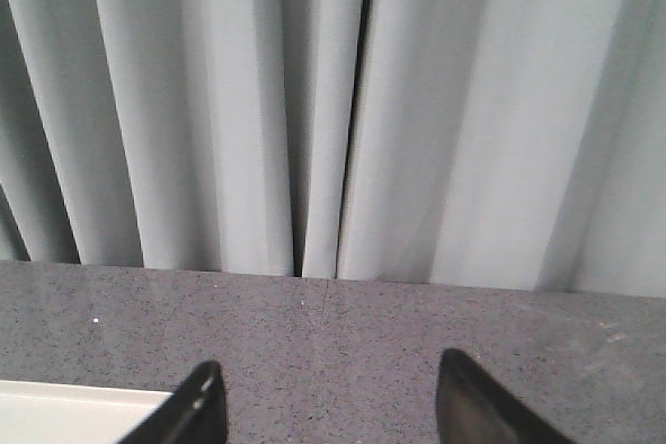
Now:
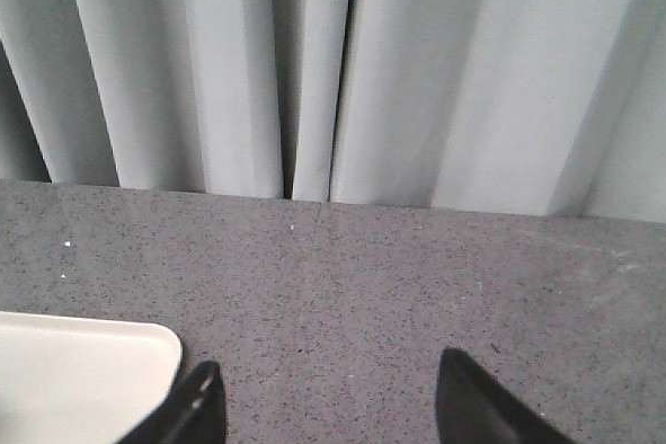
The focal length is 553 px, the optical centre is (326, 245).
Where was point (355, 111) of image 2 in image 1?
[359, 197]
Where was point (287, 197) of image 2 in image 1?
[298, 276]
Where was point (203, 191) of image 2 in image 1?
[220, 270]
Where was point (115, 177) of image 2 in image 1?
[140, 258]
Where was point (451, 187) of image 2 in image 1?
[448, 265]
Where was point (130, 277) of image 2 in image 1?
[153, 350]
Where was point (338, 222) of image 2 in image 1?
[345, 297]
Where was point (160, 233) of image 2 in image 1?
[181, 309]
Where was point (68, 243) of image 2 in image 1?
[96, 320]
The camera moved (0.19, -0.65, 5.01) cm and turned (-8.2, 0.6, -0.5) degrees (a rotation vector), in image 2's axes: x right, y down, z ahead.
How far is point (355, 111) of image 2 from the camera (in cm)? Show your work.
In image 1: (359, 197)
Lens distortion: small
Corrected for the turn = (359, 197) rotated by (8.2, -0.6, 0.5) degrees = (355, 116)
Parallax in y = 116 - 111 = 5 px, too small to triangulate
Depth by eye ~ 54.2 cm
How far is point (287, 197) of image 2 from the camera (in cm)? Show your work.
In image 1: (298, 276)
Lens distortion: small
Corrected for the turn = (298, 276) rotated by (8.2, -0.6, 0.5) degrees = (292, 196)
Parallax in x = 292 - 287 = 5 px, too small to triangulate
Depth by eye ~ 63.8 cm
